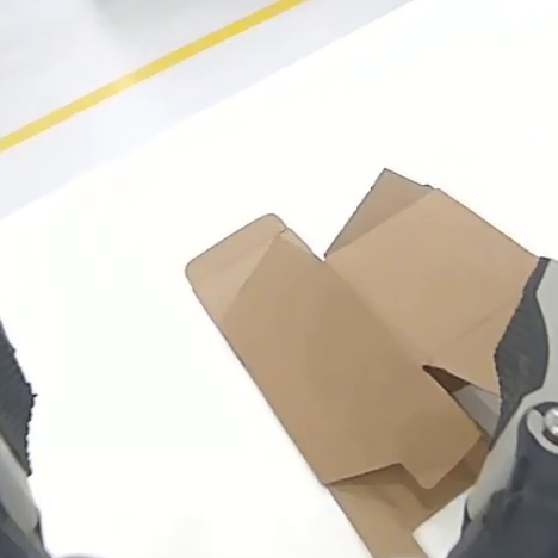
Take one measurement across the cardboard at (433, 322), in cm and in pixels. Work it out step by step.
Physical size ≈ 15.0 cm
Edges: (283, 423), (535, 255)
Size in the image = √((535 − 283)² + (423 − 255)²) = 303 px
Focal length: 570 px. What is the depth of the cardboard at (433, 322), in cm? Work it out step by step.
Depth = focal length × physical size ÷ size in the image = 570 × 15.0 ÷ 303 = 28.2 cm
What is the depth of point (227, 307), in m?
0.364
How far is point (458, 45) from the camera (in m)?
0.486
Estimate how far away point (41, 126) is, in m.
1.946
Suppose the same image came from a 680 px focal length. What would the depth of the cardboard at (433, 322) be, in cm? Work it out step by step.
Depth = focal length × physical size ÷ size in the image = 680 × 15.0 ÷ 303 = 33.7 cm
